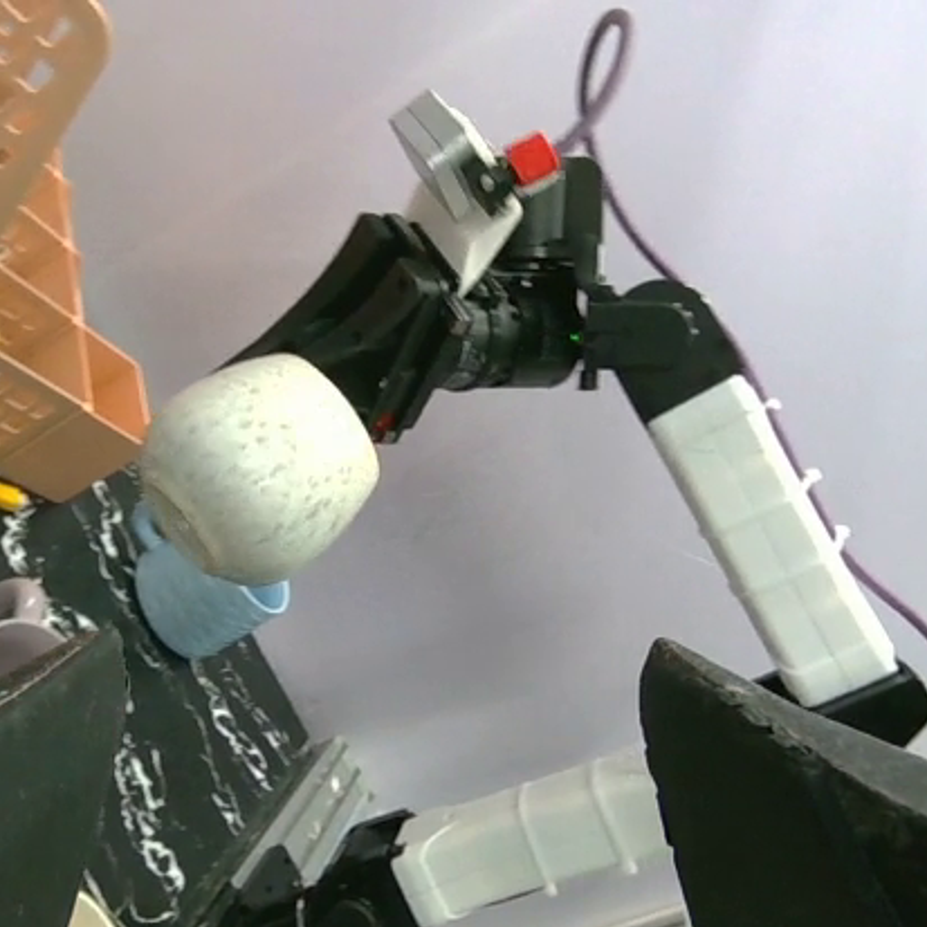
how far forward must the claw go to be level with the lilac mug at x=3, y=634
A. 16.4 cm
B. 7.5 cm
A. 16.4 cm
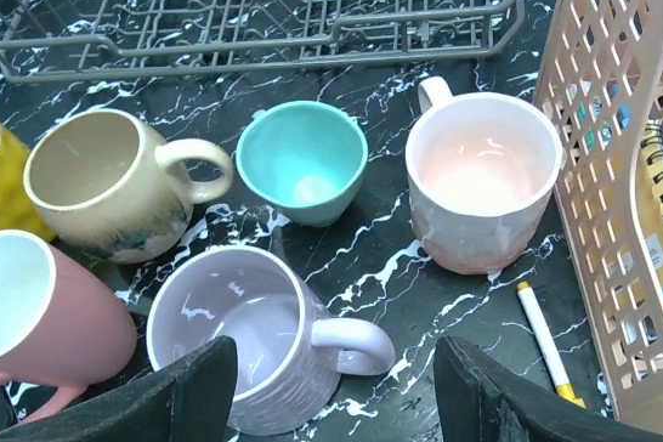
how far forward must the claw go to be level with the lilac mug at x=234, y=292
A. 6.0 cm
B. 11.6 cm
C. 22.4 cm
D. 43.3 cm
B. 11.6 cm
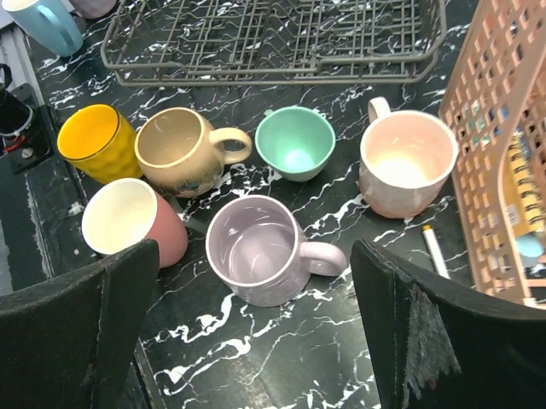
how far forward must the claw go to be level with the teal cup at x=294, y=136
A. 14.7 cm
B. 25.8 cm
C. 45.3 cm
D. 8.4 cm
B. 25.8 cm
